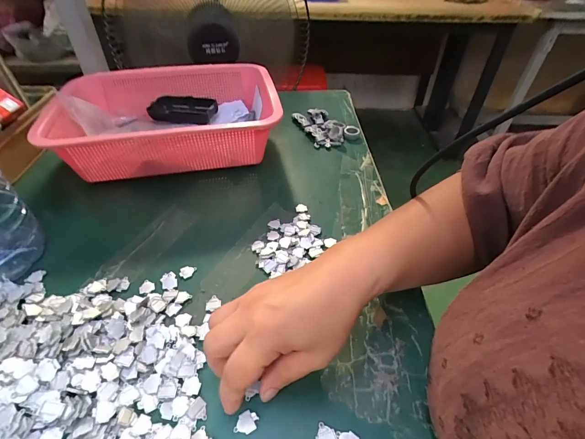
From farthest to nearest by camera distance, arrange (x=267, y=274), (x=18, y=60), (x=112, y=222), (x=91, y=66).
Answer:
(x=18, y=60), (x=91, y=66), (x=112, y=222), (x=267, y=274)

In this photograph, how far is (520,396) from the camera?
156 millimetres

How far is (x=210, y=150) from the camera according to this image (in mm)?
423

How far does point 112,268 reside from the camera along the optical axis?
338 mm

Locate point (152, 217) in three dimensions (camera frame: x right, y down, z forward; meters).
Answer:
(-0.167, -0.002, 0.390)

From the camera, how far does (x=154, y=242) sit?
366 millimetres

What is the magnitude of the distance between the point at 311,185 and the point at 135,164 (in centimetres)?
23.0

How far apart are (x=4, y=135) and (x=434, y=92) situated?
2.34m

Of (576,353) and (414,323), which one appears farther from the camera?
(414,323)

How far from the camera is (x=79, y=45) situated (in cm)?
48.2

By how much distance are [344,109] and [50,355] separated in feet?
1.79

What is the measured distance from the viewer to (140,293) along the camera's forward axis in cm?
31.6

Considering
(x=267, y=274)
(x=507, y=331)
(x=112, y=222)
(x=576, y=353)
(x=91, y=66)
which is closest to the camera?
(x=576, y=353)

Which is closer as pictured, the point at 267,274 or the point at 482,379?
the point at 482,379

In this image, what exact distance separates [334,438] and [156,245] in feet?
0.84

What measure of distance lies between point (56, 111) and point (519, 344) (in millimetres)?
534

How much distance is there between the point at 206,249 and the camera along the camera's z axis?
1.171ft

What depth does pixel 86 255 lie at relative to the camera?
0.35 metres

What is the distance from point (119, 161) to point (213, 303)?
233mm

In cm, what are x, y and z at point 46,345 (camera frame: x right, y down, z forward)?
(-19.0, 9.7, 25.3)

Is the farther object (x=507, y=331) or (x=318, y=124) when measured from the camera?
(x=318, y=124)

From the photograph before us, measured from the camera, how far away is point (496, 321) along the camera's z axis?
0.18 metres

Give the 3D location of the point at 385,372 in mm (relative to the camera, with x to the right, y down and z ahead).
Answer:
(74, 122, 263)
